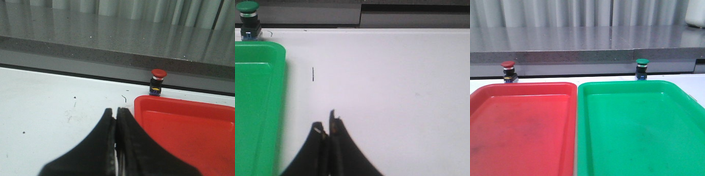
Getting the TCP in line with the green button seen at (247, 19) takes 135 mm to the left and 3 mm up.
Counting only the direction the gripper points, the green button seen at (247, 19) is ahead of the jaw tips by 336 mm.
